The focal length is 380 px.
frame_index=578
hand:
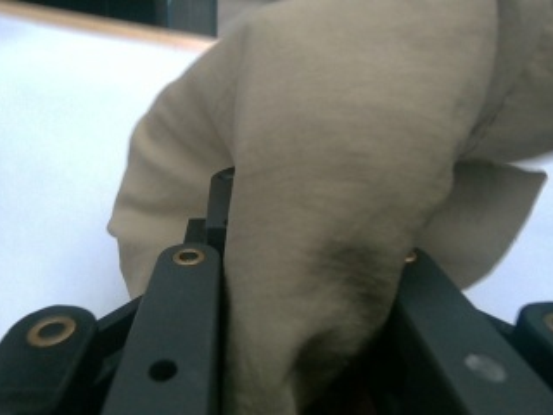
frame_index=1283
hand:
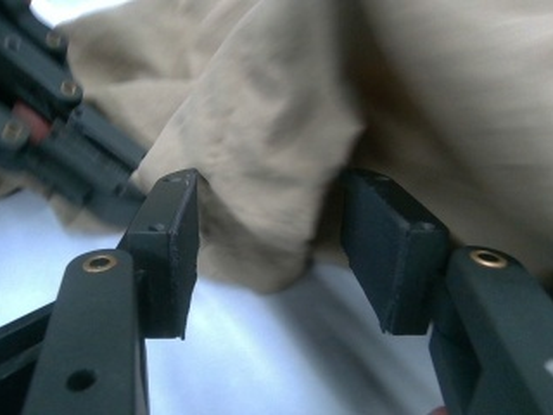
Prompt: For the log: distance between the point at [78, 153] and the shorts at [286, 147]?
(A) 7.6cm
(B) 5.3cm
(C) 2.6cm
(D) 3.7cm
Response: A

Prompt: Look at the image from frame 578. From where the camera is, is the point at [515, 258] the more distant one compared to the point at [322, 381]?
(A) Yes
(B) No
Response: A

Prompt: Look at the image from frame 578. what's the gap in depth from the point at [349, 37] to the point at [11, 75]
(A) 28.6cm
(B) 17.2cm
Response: A

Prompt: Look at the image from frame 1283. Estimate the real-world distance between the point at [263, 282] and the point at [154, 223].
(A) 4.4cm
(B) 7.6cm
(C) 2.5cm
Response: A

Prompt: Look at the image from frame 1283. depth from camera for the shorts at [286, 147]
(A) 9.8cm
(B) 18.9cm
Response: A

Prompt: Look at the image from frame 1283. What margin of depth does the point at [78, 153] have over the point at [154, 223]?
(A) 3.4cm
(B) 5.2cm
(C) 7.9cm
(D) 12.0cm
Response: B

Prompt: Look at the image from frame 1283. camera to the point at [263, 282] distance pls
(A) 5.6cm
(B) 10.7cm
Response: B

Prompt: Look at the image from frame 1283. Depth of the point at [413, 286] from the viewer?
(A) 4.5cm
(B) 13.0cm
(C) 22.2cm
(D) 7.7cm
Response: D

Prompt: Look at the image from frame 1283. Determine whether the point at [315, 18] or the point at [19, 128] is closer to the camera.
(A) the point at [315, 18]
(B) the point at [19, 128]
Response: A

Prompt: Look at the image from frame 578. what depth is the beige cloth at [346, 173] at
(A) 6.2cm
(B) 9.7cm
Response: A

